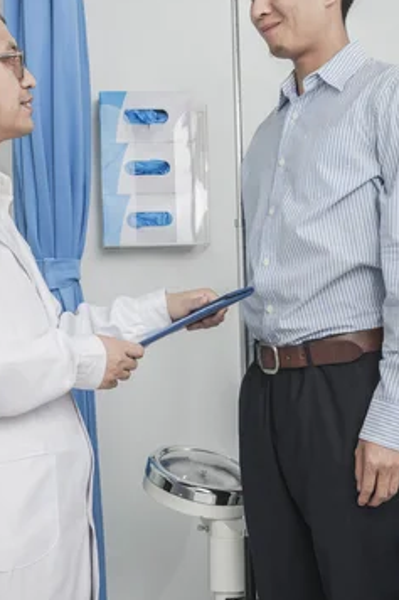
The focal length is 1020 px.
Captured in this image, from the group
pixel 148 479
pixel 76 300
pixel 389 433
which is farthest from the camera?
pixel 76 300

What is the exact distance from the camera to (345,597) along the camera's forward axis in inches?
60.9

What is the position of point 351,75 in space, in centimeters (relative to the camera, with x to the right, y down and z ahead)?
(26, -38, 173)

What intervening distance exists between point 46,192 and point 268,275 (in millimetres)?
841

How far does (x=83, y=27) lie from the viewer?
96.6 inches

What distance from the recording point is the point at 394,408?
150 cm

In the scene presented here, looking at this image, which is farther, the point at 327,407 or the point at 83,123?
the point at 83,123

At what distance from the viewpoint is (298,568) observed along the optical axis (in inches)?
65.2

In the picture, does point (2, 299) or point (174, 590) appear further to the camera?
point (174, 590)

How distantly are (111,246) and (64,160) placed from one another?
321 mm

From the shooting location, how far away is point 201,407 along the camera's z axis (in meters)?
2.65

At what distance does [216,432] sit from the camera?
2648 mm

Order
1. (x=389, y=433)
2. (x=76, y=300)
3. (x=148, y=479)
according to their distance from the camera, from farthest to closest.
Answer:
(x=76, y=300) > (x=148, y=479) > (x=389, y=433)

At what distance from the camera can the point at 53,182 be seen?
2.39 meters

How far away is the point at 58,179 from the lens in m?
2.38

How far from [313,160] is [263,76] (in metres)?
1.08

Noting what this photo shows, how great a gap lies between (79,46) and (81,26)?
5 cm

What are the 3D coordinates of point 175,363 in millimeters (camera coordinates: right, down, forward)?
(-61, 164, 2650)

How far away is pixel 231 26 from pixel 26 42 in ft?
1.90

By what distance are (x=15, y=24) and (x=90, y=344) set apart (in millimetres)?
1059

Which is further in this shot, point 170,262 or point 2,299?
point 170,262

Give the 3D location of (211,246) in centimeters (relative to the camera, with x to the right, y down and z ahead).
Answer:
(3, -14, 266)

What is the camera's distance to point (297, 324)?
1.64m
